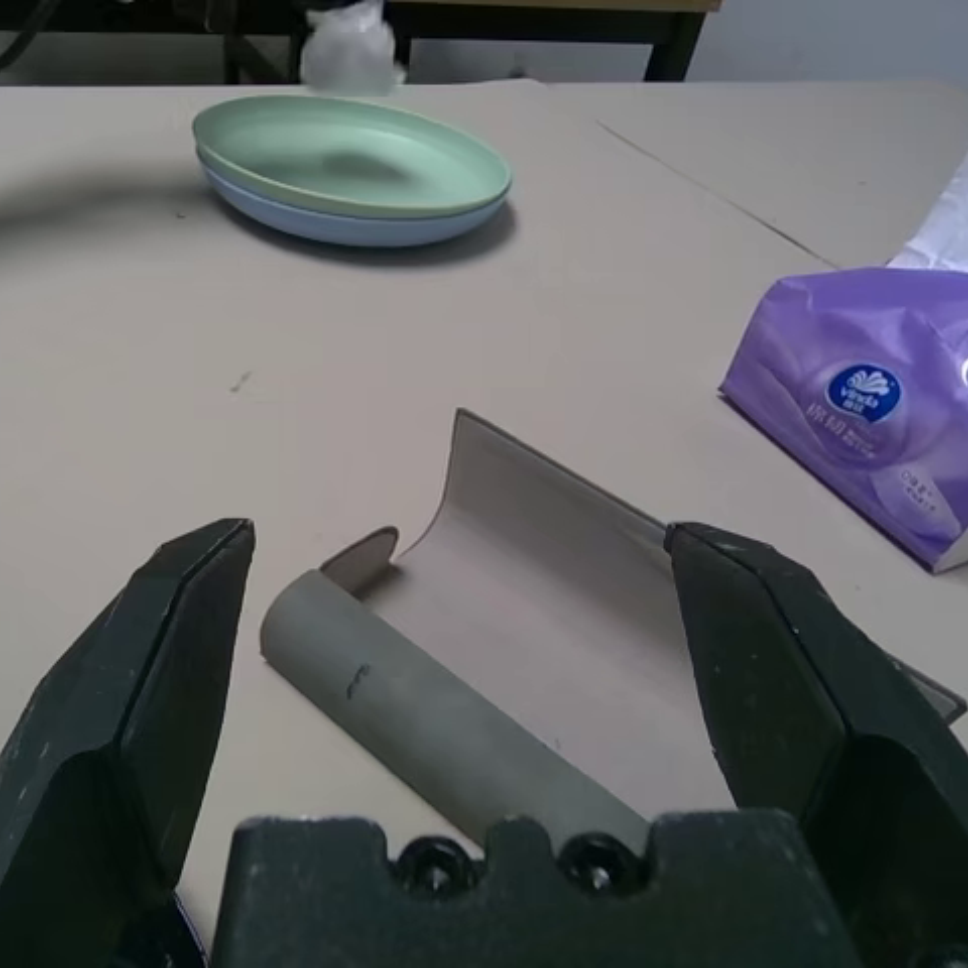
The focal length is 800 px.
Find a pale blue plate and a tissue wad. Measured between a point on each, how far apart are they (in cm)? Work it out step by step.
Pale blue plate: at (343, 230), depth ≈ 41.3 cm
Tissue wad: at (886, 374), depth ≈ 29.3 cm
Difference in the image plane ≈ 22.4 cm
Depth difference = 41.3 − 29.3 = 12.0 cm
Total distance = √(difference in the image plane² + depth difference²) = √(22.4² + 12.0²) = 25.4 cm
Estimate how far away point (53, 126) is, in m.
0.52
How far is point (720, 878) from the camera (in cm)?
5.8
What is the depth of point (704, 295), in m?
0.45
